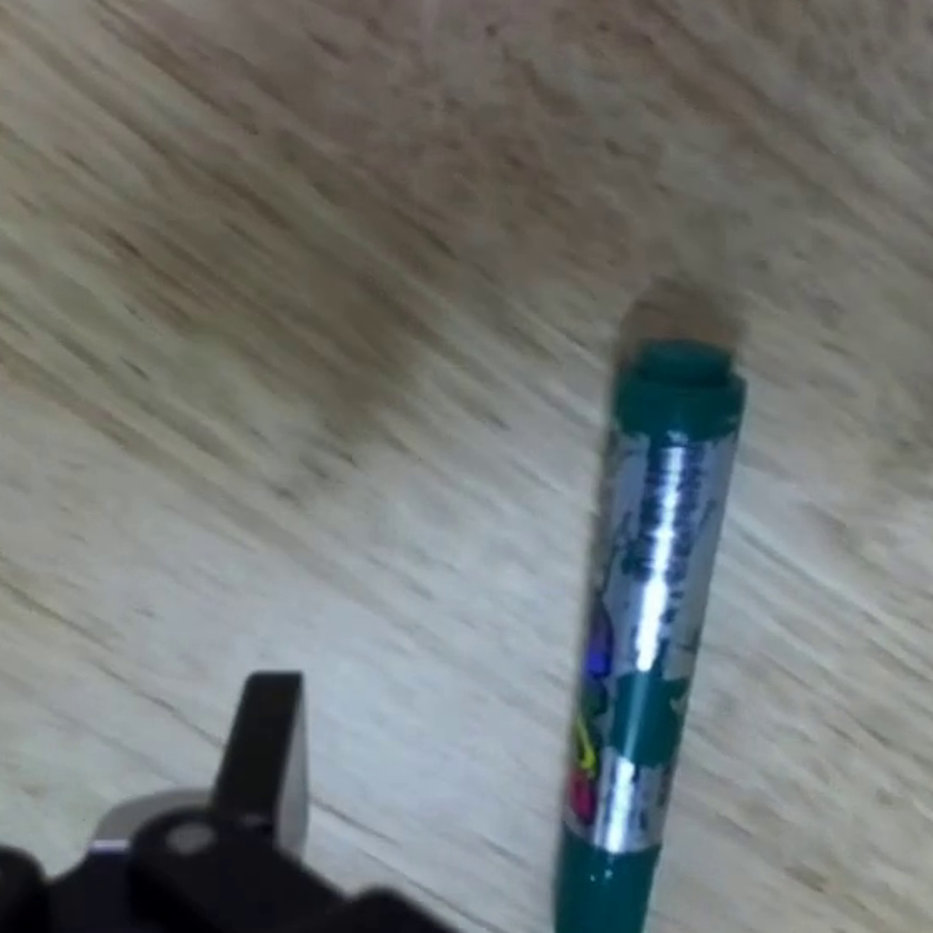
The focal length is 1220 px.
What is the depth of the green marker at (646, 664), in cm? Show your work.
Actual size ≈ 1.7 cm
Edges: (585, 657), (691, 670)
Size in the image = sqrt((691 - 585)^2 + (670 - 657)^2) = 107 px
Distance = focal length * actual size / size in the image = 1220 * 1.7 / 107 = 19.4 cm
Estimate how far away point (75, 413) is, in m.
0.205
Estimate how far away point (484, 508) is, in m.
0.207
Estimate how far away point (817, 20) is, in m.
0.177
